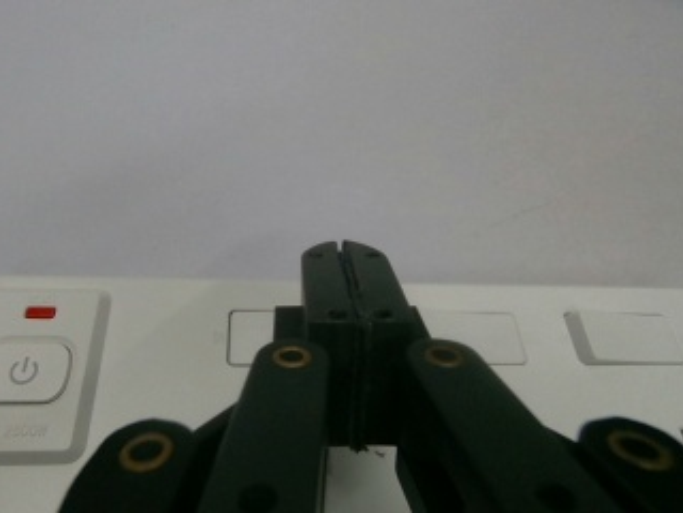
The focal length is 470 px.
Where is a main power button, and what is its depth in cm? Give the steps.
Position in the image: (24, 379)
Opposite edges: (24, 338), (24, 402)
Apparent size = 402 - 338 = 64 px
Actual size ~ 1.4 cm
Depth = focal length * actual size / apparent size = 470 * 1.4 / 64 = 10.3 cm
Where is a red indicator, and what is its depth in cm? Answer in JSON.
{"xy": [37, 313], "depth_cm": 10.6}
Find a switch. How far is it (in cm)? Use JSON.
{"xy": [617, 338], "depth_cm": 11.8}
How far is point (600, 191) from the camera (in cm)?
18.0
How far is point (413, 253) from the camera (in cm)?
15.7
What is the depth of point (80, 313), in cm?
10.7
